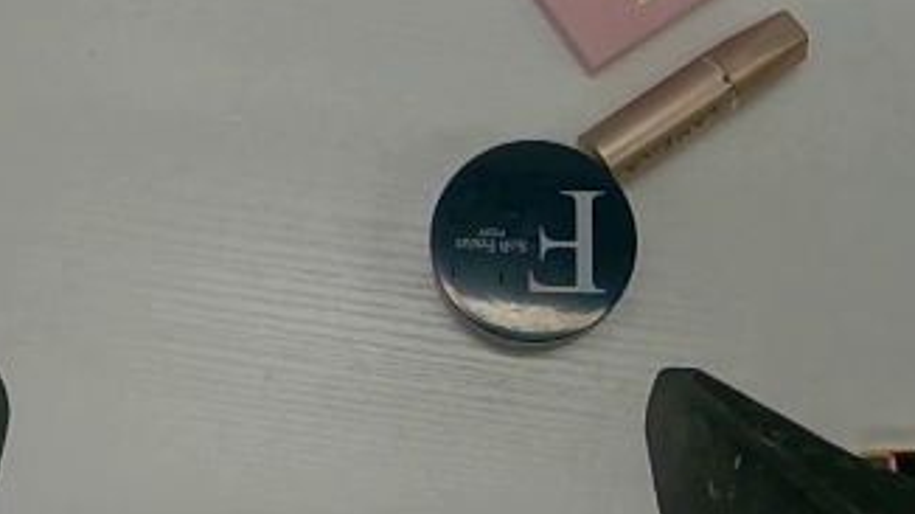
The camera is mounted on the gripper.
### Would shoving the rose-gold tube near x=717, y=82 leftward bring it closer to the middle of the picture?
Yes

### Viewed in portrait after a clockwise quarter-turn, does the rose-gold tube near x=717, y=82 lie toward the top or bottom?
Bottom

